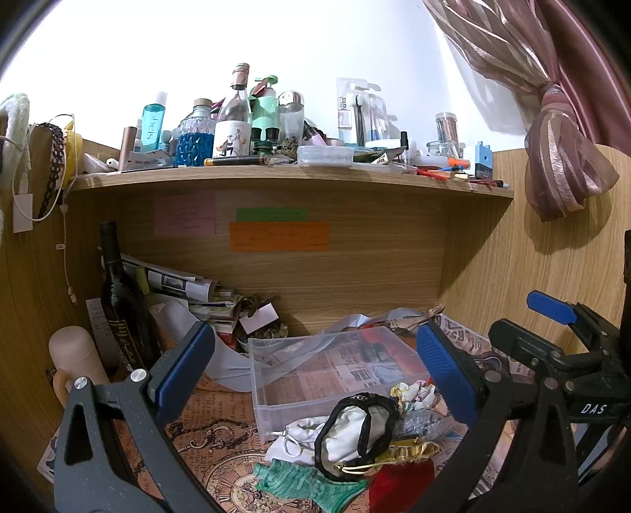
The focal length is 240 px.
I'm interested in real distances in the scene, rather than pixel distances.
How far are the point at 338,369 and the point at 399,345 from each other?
0.401ft

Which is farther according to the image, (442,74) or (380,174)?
(442,74)

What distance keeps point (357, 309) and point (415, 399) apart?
0.996 ft

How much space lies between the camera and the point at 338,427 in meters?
0.223

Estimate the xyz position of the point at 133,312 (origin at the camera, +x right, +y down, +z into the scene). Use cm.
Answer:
(-25.2, 7.9, 26.0)

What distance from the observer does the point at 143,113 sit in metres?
0.286

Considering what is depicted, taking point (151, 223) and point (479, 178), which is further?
point (151, 223)

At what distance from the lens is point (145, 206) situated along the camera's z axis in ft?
1.378

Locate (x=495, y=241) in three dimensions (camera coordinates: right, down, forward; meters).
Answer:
(0.370, -0.028, 0.401)

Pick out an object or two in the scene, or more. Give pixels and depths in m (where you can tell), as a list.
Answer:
- clear bin (339,374)
- desk (204,426): 0.253 m
- orange note (279,236): 0.496 m
- shelf (291,178): 0.271 m

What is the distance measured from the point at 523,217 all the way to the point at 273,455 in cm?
53.9

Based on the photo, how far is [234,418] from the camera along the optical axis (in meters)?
0.284

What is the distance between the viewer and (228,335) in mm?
408

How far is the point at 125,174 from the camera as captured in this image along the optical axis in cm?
22.4

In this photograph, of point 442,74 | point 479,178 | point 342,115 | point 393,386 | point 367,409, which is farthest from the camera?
point 442,74

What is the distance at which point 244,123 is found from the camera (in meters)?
0.278

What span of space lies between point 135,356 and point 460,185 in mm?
539

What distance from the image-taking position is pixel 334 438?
215mm
